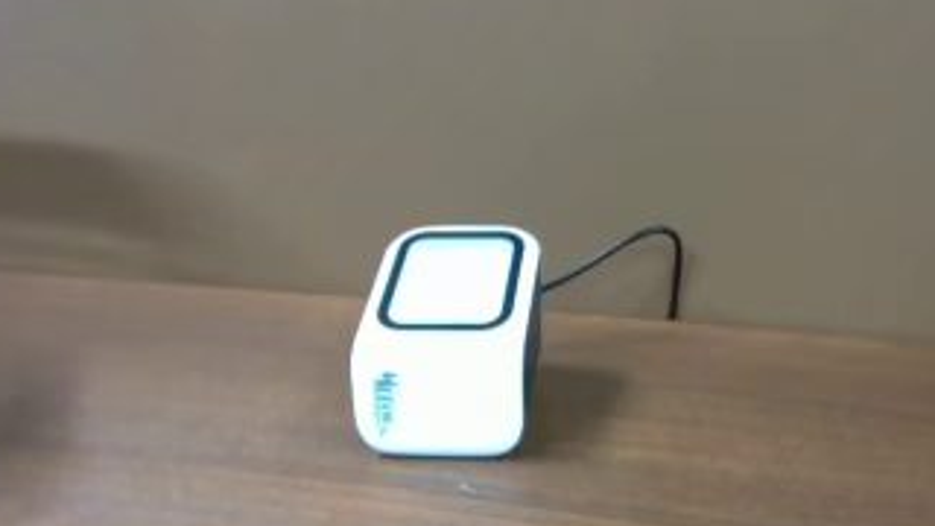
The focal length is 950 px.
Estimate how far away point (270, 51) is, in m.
0.643
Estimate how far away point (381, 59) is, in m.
0.626
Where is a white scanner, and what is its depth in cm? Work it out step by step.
Location: (445, 355)
Endpoints: (355, 341), (539, 341)
Apparent size = 539 - 355 = 184 px
True size ≈ 9.4 cm
Depth = focal length × true size / apparent size = 950 × 9.4 / 184 = 48.5 cm
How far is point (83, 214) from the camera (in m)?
0.744
